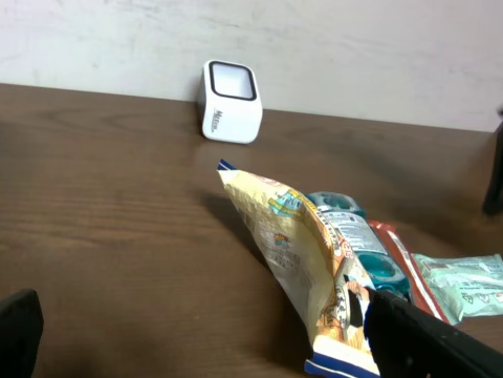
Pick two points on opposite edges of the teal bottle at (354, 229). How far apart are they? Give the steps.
Physical size ~ 13.4 cm
Opposite edges: (326, 192), (407, 298)
Size in the image = sqrt((407 - 326)**2 + (298 - 192)**2) = 133 px
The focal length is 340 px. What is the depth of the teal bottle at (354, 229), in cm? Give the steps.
Depth = focal length * physical size / size in the image = 340 * 13.4 / 133 = 34.3 cm
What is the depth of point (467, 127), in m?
0.85
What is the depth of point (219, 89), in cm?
50.8
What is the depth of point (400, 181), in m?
0.55
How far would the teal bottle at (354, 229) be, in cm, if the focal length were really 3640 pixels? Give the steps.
Depth = focal length * physical size / size in the image = 3640 * 13.4 / 133 = 366.7 cm
